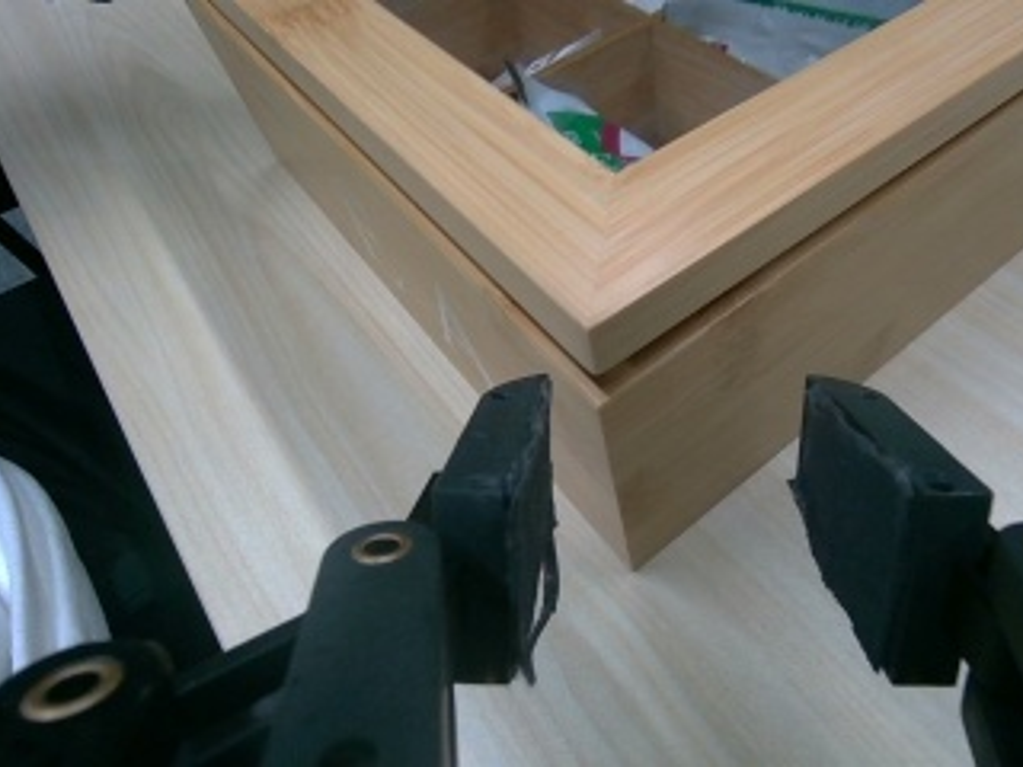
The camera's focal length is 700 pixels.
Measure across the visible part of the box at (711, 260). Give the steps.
Physical size ≈ 10.8 cm
Endpoints: (711, 52), (711, 506)
Size in pixels = 506 - 52 = 454 px
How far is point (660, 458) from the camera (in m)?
0.14
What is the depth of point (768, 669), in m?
0.15
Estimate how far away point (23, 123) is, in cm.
31.8
